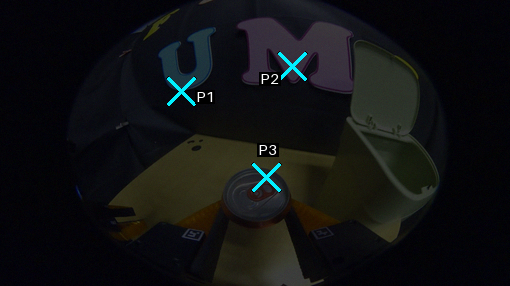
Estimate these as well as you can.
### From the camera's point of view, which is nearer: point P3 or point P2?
For point P3 versus point P2, closer to the camera is point P3.

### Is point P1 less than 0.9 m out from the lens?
yes

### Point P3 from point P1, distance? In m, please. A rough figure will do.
Point P1 lies at a distance from point P3 of about 0.56 m.

